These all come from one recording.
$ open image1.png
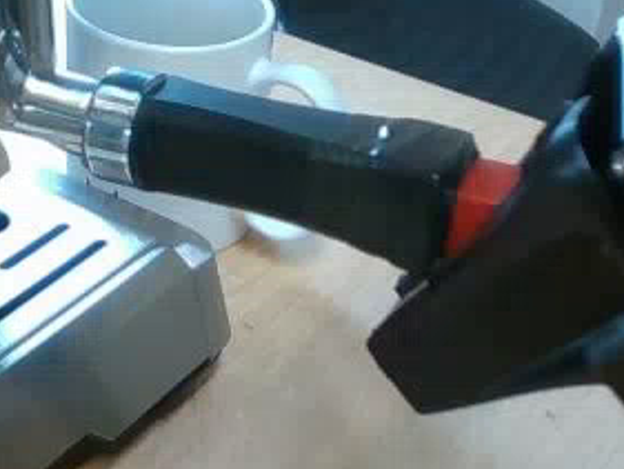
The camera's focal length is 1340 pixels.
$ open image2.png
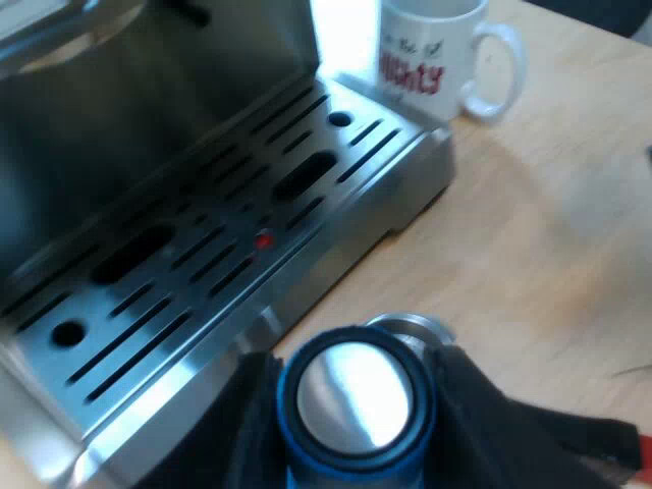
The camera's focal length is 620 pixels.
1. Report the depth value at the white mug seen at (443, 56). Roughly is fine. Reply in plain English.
About 46 cm.
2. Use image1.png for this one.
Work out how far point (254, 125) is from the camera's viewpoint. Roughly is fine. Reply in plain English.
Looks like 28 cm.
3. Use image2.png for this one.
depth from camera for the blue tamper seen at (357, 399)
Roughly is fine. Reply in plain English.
The camera is 9 cm from the blue tamper seen at (357, 399).
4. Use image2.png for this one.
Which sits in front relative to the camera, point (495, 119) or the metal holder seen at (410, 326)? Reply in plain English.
the metal holder seen at (410, 326)
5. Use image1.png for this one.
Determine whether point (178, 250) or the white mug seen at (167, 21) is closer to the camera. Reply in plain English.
Point (178, 250) is in front.
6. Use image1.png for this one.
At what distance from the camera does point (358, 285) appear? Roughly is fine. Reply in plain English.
Somewhere near 54 cm.
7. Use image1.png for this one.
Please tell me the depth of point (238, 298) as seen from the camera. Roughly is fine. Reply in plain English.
Looks like 53 cm.
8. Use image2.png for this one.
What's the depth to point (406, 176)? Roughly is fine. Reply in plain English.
Approximately 41 cm.
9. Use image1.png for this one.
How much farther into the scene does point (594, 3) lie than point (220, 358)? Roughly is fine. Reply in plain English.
It's 89 cm farther away.
